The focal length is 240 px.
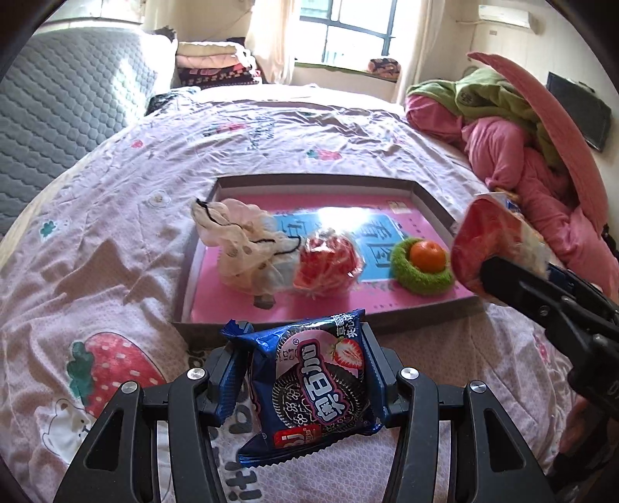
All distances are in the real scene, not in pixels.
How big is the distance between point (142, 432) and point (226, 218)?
6.67 inches

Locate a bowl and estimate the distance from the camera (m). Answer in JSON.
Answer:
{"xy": [422, 282], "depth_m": 0.200}

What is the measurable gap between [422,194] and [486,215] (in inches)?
10.34

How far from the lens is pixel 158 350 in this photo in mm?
150

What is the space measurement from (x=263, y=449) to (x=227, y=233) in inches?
5.53

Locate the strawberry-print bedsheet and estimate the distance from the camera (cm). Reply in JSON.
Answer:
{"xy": [115, 163], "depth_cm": 36.9}

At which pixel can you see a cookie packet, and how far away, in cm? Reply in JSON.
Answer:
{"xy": [309, 387], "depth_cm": 8.6}

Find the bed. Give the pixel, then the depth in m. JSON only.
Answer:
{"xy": [115, 193], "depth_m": 0.287}

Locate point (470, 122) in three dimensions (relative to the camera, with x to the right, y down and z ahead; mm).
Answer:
(618, -539, 617)

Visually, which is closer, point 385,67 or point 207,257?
point 207,257

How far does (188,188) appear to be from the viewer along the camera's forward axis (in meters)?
0.315

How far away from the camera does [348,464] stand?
117 mm

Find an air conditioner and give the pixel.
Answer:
[503,15]

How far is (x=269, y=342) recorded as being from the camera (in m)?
0.089

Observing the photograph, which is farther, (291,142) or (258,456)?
(291,142)

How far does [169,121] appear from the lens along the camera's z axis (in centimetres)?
54.5

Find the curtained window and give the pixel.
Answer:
(348, 27)

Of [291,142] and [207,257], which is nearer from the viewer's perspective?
[207,257]

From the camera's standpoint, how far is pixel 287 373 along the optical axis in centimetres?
8.7

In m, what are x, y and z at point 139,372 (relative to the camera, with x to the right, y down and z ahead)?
(-0.122, 0.078, 0.131)

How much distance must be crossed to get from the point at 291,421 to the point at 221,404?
0.029 metres

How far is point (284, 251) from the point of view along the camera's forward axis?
8.24 inches

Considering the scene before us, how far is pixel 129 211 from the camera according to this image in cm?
25.5
